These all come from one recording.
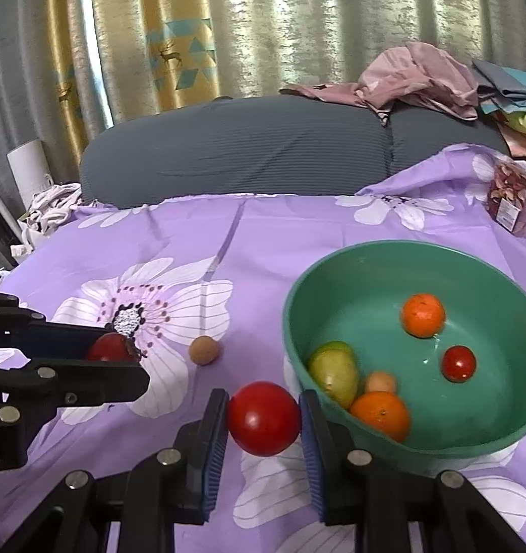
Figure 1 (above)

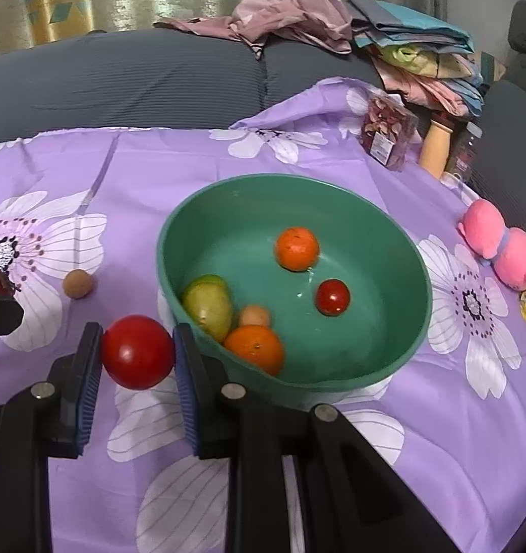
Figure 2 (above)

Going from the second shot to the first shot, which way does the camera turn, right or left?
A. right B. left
B
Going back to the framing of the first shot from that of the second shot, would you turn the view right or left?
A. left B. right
A
